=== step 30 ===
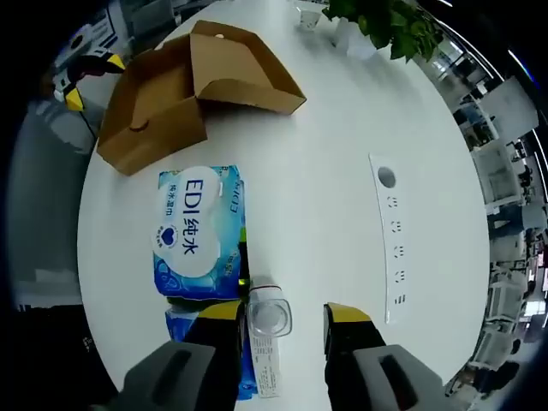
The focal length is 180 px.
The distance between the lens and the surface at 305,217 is 9.4 inches.
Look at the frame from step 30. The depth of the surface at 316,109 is 10.9 inches.
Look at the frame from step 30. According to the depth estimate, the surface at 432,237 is 10.7 inches from the camera.
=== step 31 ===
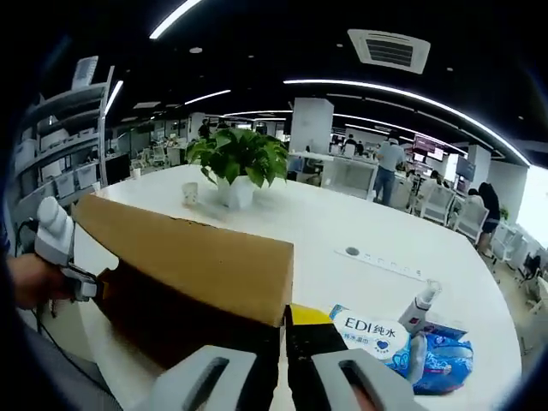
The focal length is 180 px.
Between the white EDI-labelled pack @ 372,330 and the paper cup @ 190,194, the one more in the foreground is the white EDI-labelled pack.
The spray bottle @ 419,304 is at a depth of 7.7 inches.
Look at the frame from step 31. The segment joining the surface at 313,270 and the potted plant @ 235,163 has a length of 15.2 inches.
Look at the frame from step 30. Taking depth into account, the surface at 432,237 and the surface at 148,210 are 19.7 inches apart.
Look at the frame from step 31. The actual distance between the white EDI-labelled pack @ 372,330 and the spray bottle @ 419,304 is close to 3.6 inches.
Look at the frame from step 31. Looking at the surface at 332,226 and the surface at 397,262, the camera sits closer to the surface at 397,262.
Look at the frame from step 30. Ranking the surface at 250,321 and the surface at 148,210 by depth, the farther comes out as the surface at 148,210.
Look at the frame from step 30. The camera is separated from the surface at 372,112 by 11.9 inches.
